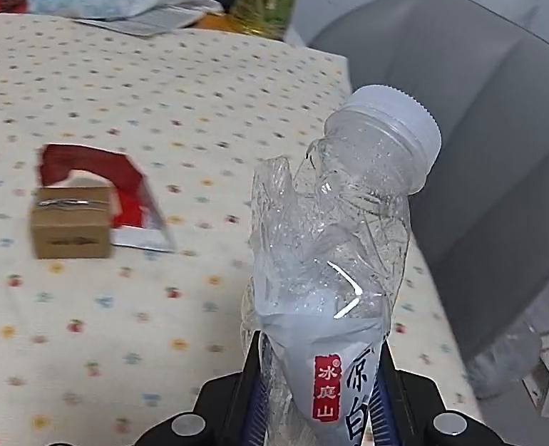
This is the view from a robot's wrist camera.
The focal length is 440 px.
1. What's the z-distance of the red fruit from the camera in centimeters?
This image doesn't seem to have a red fruit in it.
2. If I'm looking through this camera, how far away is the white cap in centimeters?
10.7 cm
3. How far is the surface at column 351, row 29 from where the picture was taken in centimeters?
59.7 cm
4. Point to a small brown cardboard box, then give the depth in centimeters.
column 69, row 229, 21.2 cm
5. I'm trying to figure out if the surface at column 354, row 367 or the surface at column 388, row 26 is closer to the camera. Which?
The surface at column 354, row 367
